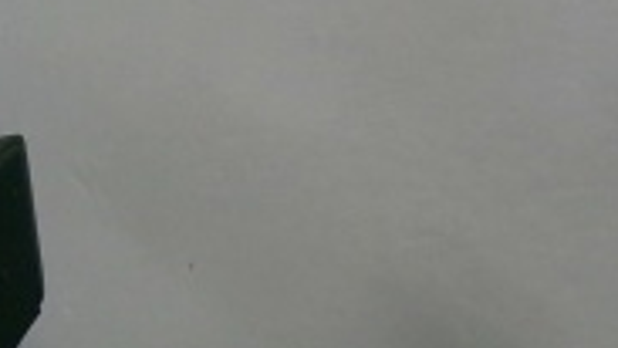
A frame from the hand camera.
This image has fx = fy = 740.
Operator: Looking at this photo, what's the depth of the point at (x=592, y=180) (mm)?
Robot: Approx. 166 millimeters
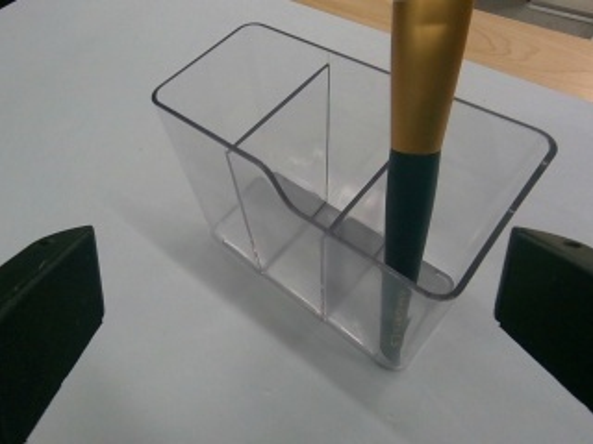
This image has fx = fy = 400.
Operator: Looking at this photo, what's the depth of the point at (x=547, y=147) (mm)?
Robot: Approx. 125 millimeters
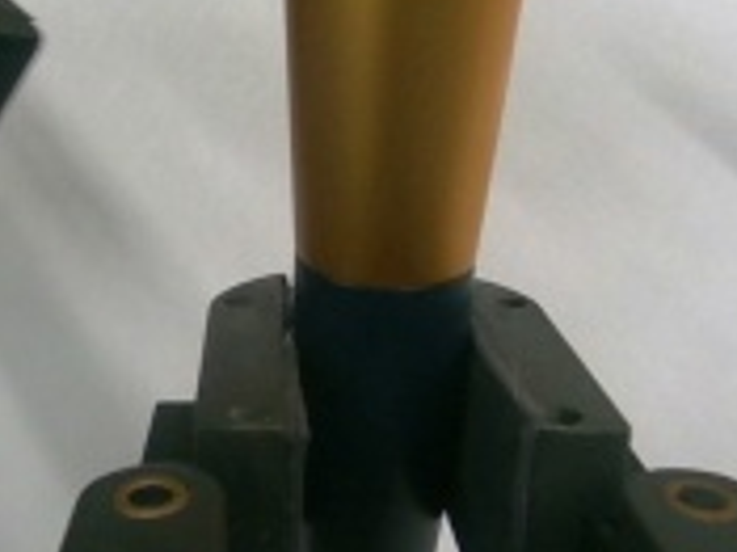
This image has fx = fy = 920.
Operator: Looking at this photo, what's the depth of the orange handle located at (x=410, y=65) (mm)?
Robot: Approx. 72 millimeters
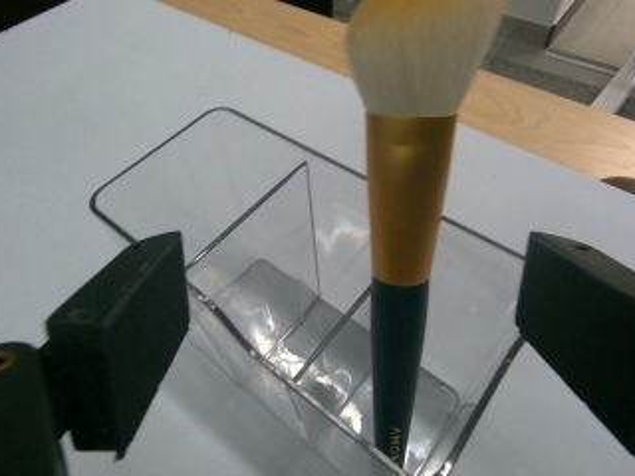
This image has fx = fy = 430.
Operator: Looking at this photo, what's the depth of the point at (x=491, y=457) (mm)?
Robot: Approx. 175 millimeters
